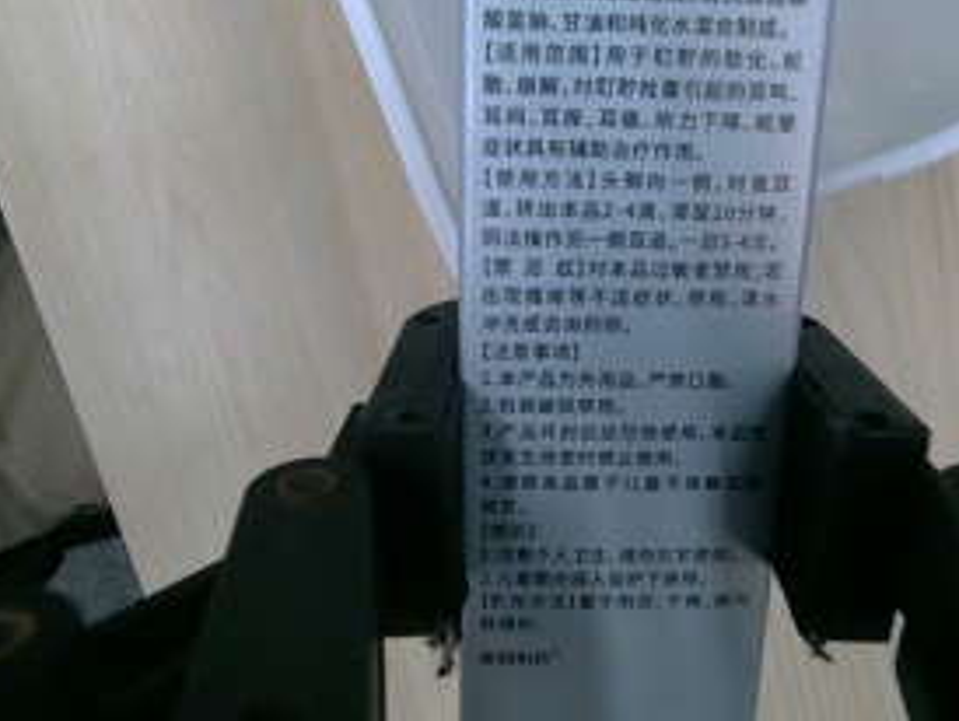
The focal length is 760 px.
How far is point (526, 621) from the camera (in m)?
0.088
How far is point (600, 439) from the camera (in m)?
0.083
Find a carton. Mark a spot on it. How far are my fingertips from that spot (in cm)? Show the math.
Where the fingertips would meet: pixel (591, 345), depth ≈ 11.2 cm
Carton: pixel (649, 211), depth ≈ 7.8 cm
Ahead = object depth - fingertip depth = 7.8 - 11.2 = -3.4 cm
Right of the fingertips ≈ 0.3 cm
Down from the fingertips ≈ -1.6 cm
Straight-line distance = √(ahead² + right² + down²) = √((-3.4)² + 0.3² + (-1.6)²) = 3.8 cm
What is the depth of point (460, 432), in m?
0.082
